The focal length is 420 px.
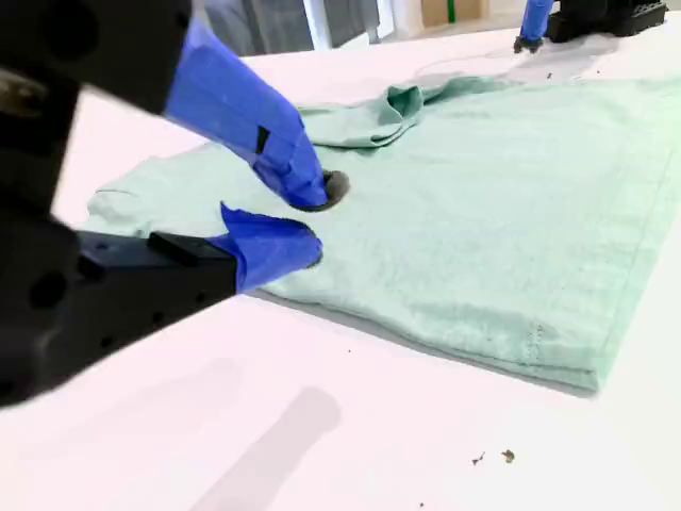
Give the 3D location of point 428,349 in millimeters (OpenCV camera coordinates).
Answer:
(45, 47, 223)

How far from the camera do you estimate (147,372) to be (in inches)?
10.04

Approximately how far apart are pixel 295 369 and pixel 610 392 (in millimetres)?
153

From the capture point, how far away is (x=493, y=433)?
0.181 metres

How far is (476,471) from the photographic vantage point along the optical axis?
0.559 ft

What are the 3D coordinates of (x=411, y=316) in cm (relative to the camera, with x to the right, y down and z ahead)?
(3.8, 3.2, 23.9)

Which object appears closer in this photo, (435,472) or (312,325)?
(435,472)

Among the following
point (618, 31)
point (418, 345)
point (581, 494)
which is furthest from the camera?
point (618, 31)

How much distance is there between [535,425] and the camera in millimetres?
180

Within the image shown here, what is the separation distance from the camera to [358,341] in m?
0.239

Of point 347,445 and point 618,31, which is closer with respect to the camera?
point 347,445

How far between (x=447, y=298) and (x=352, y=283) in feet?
0.196

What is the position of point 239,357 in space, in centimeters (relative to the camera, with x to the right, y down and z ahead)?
(-6.2, 5.7, 24.9)

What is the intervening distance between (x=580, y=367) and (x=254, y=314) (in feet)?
0.612

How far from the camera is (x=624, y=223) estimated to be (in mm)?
259

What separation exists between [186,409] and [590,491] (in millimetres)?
192

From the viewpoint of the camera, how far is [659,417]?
6.74 inches

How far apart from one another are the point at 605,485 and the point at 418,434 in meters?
0.073

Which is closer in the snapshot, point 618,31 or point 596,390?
point 596,390

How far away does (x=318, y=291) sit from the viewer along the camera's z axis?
10.50 inches

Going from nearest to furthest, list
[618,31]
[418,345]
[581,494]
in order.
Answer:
[581,494] < [418,345] < [618,31]

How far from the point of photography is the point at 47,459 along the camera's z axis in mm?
221
